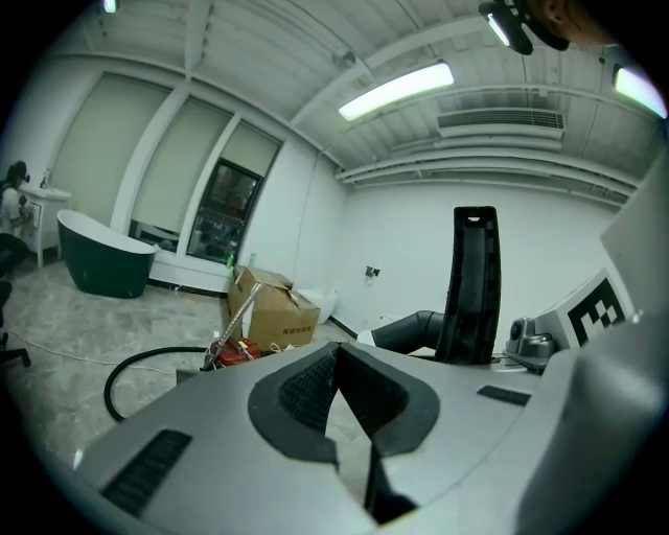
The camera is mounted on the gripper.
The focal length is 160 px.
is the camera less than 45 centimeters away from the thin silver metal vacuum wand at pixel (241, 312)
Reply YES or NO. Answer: NO
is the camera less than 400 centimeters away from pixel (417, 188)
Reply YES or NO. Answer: YES
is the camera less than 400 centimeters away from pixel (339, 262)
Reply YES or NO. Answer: YES
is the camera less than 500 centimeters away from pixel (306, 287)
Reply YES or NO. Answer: YES
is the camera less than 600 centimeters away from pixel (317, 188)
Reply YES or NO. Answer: YES
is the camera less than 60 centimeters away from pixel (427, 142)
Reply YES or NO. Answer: NO
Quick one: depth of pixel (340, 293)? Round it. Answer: 255 centimeters
